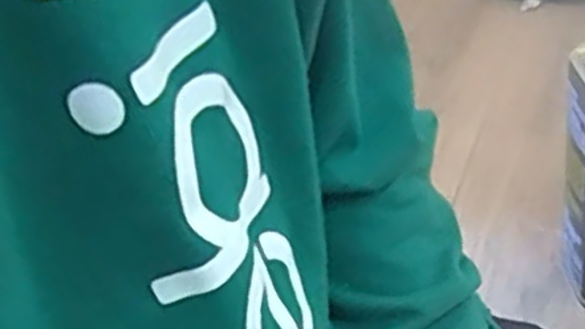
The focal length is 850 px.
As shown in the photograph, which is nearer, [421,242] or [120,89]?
[120,89]

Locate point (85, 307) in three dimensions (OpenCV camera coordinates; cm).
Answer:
(-5.8, 4.1, 25.1)

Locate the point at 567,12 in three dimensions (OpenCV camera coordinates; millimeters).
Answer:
(386, -216, 1175)

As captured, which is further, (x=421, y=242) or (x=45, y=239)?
(x=421, y=242)

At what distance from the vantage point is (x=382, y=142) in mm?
355

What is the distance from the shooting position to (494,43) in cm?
121.3

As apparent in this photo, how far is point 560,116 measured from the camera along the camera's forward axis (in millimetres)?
1040

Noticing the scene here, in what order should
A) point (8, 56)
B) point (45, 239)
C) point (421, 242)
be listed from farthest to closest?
point (421, 242), point (45, 239), point (8, 56)

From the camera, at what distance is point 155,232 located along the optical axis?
245 millimetres

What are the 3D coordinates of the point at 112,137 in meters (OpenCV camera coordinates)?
(-0.045, -0.006, 0.229)

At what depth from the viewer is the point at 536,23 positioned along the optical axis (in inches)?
47.19

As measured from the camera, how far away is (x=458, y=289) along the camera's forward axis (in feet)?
1.175

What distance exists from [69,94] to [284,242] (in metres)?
0.100

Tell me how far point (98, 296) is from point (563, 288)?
0.626 m

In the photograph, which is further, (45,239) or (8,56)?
(45,239)

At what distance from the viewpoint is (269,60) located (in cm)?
27.8

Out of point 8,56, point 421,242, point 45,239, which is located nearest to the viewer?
point 8,56

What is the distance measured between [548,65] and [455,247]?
0.828m

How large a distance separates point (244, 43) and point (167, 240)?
0.067m

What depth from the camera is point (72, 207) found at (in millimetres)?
238

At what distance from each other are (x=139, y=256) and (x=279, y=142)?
66 millimetres

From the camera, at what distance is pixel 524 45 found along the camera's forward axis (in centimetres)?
118.5

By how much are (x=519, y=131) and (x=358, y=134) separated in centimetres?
76.2
